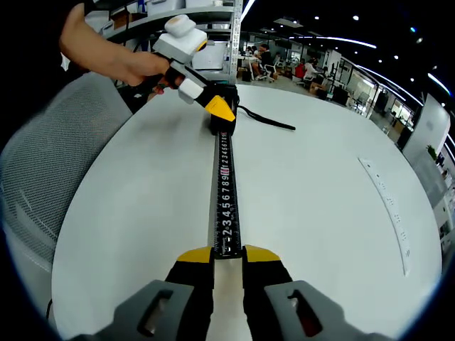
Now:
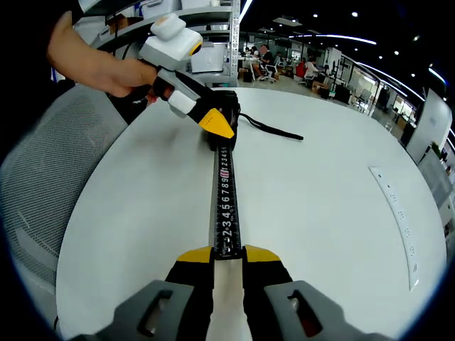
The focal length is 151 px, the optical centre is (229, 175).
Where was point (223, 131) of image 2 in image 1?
[226, 115]
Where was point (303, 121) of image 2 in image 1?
[297, 116]
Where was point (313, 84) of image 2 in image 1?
[311, 85]
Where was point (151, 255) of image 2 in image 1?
[154, 222]
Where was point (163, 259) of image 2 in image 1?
[166, 226]
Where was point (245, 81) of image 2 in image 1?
[244, 80]
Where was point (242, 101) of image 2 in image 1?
[240, 94]
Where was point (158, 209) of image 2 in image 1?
[163, 183]
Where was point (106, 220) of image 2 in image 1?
[112, 194]
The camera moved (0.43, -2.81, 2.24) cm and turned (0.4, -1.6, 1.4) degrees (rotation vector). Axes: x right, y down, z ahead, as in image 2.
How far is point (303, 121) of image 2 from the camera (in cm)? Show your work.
Match in image 1: (297, 116)
Lens distortion: too large to triangulate
Depth ≈ 33.4 cm
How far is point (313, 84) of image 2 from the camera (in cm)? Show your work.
Match in image 1: (311, 85)
Lens distortion: too large to triangulate
Depth ≈ 331.8 cm
